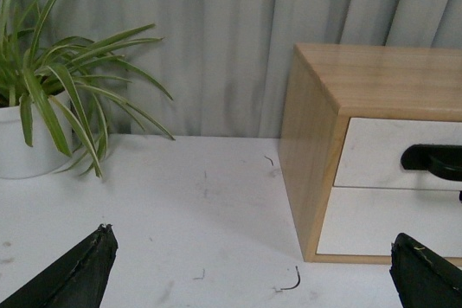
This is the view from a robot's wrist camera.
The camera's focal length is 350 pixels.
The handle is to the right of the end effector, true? yep
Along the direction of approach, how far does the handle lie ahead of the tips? ~206 millimetres
